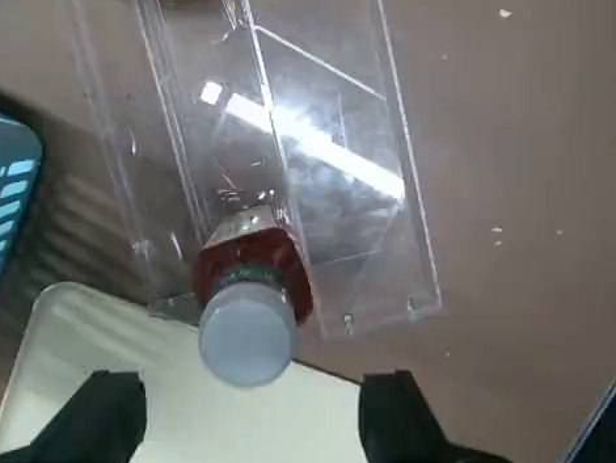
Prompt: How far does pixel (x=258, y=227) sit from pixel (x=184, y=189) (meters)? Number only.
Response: 0.201

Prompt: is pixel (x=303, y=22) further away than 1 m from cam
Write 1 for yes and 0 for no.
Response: 0

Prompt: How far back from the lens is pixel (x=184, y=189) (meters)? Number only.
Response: 0.463

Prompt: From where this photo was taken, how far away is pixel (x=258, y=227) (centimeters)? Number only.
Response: 28.5

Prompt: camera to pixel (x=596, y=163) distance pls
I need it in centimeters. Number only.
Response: 48.6

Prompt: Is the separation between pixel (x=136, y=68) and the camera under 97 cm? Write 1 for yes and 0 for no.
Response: 1

